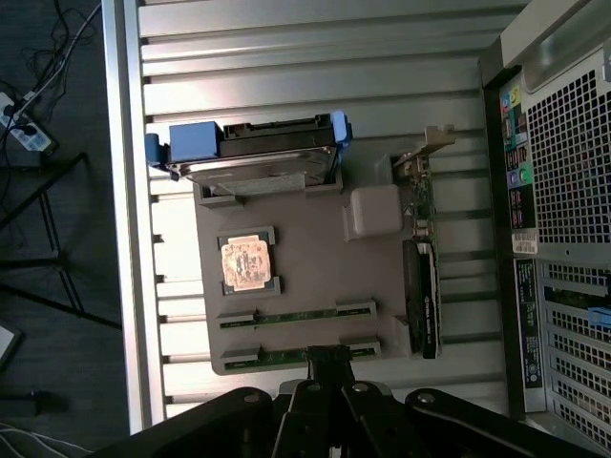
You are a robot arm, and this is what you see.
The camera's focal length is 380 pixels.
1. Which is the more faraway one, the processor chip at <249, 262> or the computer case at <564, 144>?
the processor chip
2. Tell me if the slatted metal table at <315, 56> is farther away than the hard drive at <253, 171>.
yes
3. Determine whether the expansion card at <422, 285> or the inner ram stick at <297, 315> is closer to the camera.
the expansion card
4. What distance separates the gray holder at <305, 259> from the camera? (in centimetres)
36 cm
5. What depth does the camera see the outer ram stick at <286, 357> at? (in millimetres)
349 mm
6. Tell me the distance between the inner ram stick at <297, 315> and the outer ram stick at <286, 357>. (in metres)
0.04 m
